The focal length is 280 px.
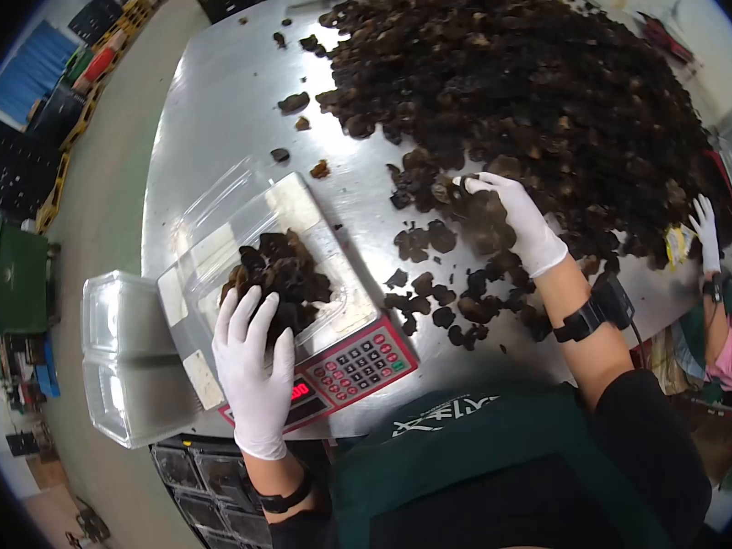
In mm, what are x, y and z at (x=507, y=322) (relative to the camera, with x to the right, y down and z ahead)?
(216, 75, 389)

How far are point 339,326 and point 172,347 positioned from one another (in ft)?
0.906

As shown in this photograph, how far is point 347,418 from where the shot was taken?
1.339 ft

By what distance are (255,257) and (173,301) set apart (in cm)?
18.8

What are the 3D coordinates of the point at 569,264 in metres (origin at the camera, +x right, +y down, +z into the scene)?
(0.240, -0.010, 0.270)

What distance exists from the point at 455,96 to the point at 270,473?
2.038 ft

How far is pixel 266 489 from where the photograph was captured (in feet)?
0.836

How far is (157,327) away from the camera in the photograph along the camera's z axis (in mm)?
343

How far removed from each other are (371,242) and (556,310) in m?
0.284

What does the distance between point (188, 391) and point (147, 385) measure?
3.74 inches

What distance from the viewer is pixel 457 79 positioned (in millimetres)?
376

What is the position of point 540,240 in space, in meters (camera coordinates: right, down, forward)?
(0.200, -0.039, 0.278)

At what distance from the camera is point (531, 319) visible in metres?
0.380

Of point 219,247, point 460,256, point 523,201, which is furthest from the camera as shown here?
point 460,256

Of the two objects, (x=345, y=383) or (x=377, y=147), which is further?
(x=377, y=147)

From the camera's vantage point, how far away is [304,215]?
1.104 feet

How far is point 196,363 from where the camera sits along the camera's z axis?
33.6cm

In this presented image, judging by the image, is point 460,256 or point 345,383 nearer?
point 345,383

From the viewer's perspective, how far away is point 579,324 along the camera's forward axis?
25.8 centimetres

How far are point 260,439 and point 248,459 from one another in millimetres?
57

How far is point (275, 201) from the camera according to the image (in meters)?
0.339

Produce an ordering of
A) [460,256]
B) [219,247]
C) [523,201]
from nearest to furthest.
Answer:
1. [523,201]
2. [219,247]
3. [460,256]
